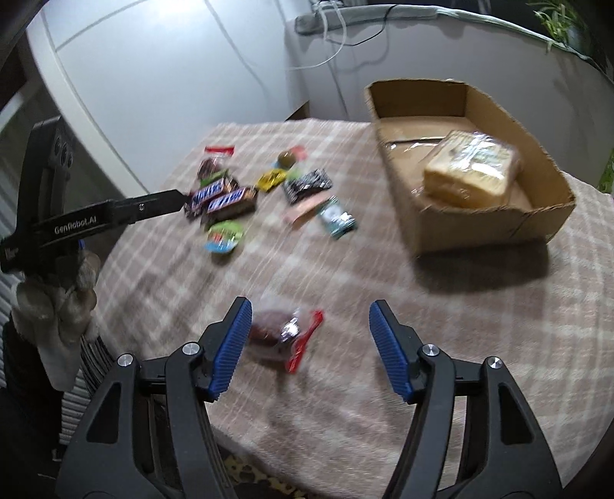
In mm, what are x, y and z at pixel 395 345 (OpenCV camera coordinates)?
(32, 38, 77)

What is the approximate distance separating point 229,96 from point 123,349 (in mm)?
557

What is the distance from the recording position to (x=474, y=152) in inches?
6.93

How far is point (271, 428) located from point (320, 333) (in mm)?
83

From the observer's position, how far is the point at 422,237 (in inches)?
5.86

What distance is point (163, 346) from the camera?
186mm

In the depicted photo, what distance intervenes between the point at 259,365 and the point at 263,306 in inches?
1.96

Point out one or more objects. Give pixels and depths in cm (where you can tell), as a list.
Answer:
- cardboard box (545,169)
- checked table (345,276): 18.7 cm

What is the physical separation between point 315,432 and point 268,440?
0.036 metres

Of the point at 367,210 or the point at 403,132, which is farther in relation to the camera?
the point at 403,132

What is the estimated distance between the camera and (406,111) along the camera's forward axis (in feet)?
0.964

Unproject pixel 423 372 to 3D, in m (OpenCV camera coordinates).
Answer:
(0.039, 0.044, 0.064)

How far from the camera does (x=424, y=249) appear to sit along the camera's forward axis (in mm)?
159

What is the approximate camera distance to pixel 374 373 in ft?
0.449

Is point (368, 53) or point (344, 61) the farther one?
point (344, 61)

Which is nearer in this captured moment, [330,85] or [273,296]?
[273,296]

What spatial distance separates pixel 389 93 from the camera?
0.277 metres

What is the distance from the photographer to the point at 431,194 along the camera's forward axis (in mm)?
195
